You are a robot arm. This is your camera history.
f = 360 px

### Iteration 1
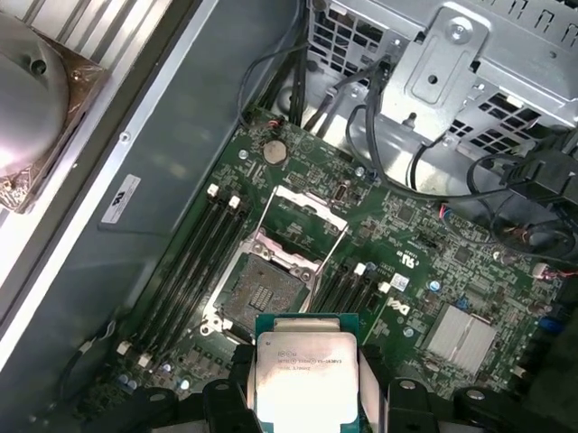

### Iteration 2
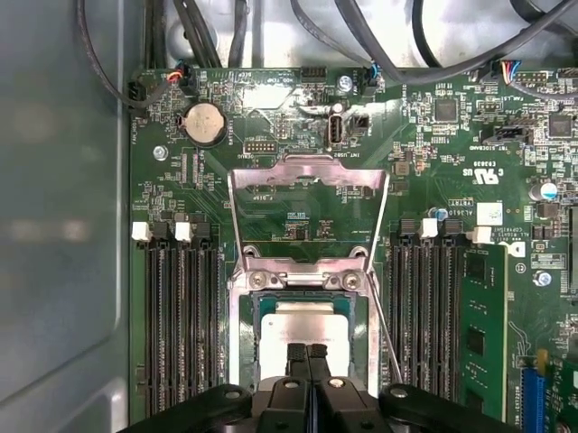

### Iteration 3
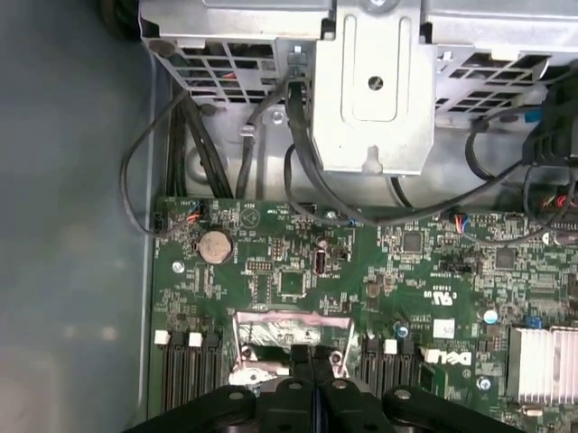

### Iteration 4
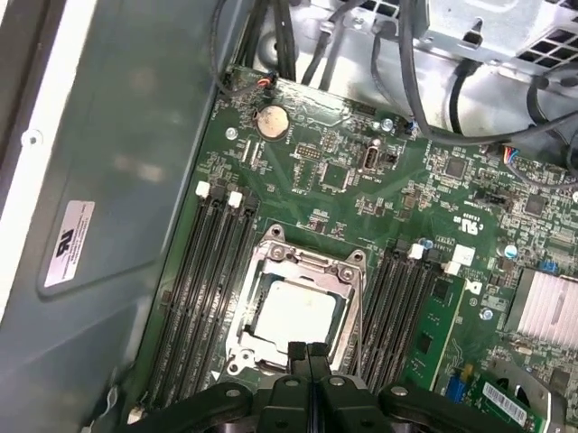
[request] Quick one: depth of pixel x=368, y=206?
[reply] 23.3 cm
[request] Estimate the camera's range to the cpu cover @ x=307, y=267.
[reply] 22.7 cm
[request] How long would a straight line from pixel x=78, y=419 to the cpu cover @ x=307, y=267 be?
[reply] 14.9 cm
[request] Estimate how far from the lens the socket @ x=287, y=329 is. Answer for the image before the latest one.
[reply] 21.8 cm
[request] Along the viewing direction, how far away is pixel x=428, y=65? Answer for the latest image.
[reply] 24.5 cm
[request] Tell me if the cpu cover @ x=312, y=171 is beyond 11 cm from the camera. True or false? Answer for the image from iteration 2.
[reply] True
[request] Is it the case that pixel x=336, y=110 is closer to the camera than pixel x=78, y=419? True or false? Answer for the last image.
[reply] False
